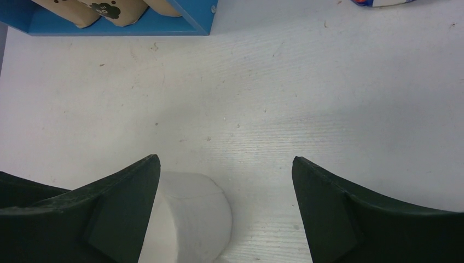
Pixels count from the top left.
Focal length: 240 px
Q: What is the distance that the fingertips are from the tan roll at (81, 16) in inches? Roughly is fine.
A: 17 in
